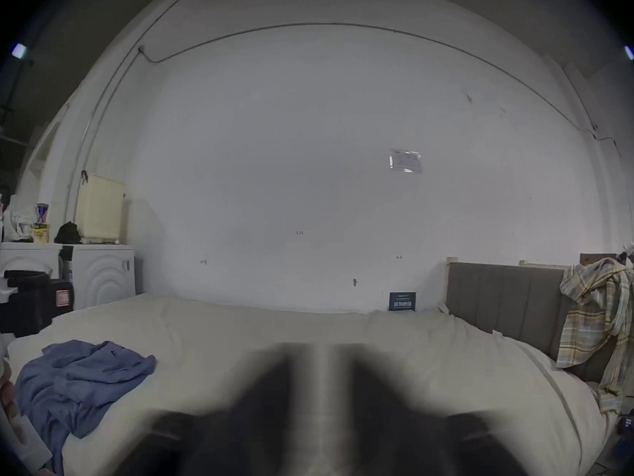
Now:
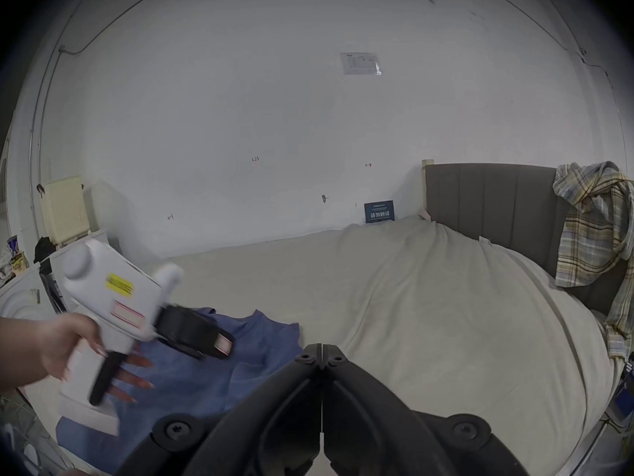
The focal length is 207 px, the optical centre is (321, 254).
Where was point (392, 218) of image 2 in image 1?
[413, 309]
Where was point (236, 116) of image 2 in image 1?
[289, 187]
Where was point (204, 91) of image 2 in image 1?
[264, 154]
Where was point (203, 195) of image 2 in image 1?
[242, 252]
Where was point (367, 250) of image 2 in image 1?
[394, 337]
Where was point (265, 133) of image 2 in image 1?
[313, 211]
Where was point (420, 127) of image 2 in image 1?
[448, 226]
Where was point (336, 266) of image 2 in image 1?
[368, 349]
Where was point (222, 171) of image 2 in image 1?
[266, 235]
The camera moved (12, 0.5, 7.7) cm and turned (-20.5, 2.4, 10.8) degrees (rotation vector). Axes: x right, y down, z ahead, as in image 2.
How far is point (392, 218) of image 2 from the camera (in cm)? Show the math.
In image 1: (413, 309)
Lens distortion: too large to triangulate
Estimated depth ≈ 118.5 cm
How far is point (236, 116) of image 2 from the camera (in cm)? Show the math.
In image 1: (289, 187)
Lens distortion: too large to triangulate
Estimated depth ≈ 93.5 cm
